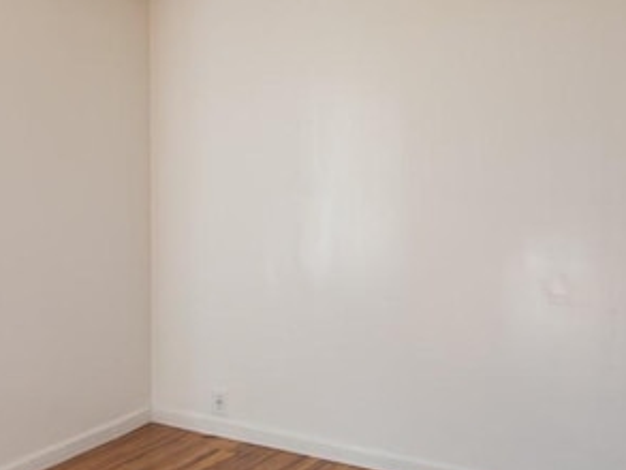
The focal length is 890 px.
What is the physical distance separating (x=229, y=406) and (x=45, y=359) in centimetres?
100

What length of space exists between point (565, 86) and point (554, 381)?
3.99 ft

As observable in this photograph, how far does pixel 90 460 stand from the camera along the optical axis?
4.39 m

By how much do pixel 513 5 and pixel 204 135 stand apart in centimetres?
174

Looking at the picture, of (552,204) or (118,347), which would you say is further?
(118,347)

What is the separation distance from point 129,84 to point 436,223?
184cm

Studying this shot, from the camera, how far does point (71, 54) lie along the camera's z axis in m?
4.32

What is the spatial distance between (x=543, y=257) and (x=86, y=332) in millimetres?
2274

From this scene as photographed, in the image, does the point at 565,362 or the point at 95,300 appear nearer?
the point at 565,362

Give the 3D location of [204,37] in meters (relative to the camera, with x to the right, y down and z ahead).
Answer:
(-0.57, -1.03, 4.64)

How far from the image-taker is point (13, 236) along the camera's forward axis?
408 cm

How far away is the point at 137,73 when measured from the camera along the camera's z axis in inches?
187

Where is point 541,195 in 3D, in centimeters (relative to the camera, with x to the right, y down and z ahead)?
(94, -16, 375)

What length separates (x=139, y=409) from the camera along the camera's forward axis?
4.90 meters

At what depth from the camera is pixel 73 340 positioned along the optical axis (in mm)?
4436

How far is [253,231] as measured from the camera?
4560 mm

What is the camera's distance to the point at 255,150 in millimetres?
4517

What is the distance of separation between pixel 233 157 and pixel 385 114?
90cm

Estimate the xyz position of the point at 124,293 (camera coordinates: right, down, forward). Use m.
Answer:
(-1.01, 0.32, 4.76)

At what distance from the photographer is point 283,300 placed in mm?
4499
